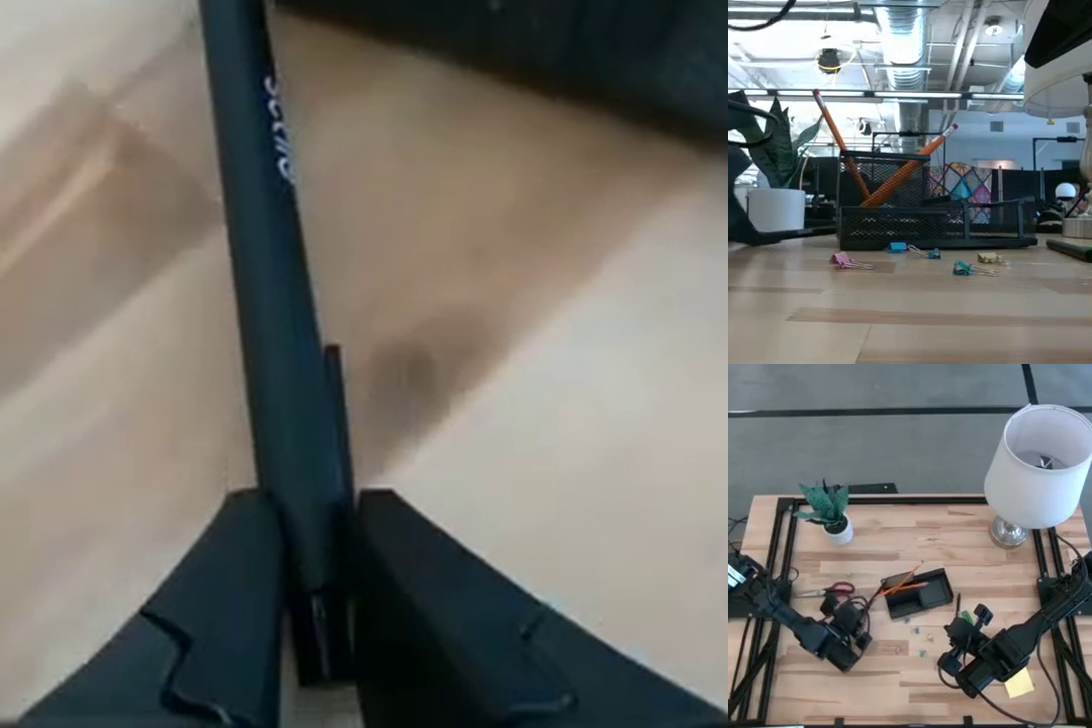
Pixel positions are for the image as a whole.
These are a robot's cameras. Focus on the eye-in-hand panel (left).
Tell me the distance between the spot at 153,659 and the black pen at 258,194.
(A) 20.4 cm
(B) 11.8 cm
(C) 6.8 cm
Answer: (C) 6.8 cm
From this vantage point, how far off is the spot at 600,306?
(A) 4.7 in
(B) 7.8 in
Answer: (A) 4.7 in
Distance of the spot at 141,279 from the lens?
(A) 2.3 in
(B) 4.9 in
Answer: (B) 4.9 in
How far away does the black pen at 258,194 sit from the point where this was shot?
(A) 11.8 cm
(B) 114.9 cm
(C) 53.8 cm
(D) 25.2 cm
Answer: (A) 11.8 cm
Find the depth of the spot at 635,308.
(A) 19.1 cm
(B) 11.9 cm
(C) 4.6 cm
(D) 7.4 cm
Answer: (B) 11.9 cm
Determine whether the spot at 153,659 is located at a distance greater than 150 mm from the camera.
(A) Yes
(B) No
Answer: (B) No
